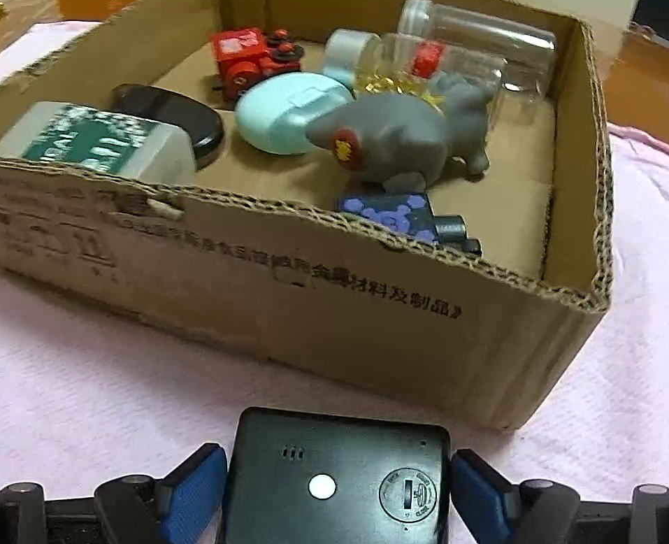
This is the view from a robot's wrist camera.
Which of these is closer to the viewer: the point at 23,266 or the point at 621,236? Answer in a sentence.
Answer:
The nearer to the camera, of the point at 23,266 and the point at 621,236, is the point at 23,266.
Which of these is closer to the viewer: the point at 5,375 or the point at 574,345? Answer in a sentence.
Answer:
The nearer to the camera, of the point at 5,375 and the point at 574,345, is the point at 574,345.
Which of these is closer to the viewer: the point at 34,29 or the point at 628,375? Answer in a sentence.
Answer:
The nearer to the camera, of the point at 34,29 and the point at 628,375, is the point at 628,375.
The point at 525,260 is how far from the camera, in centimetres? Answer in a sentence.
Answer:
In this image, the depth of the point at 525,260 is roughly 20.6 centimetres.
